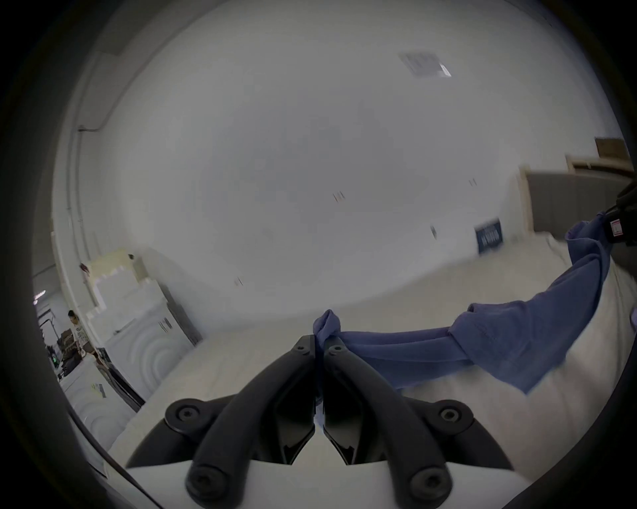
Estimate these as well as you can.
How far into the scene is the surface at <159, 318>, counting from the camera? Roughly 86.0 centimeters from the viewpoint.
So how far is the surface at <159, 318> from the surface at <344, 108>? That's roughly 151.8 centimeters.
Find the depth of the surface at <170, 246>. 94.9 centimeters, roughly.
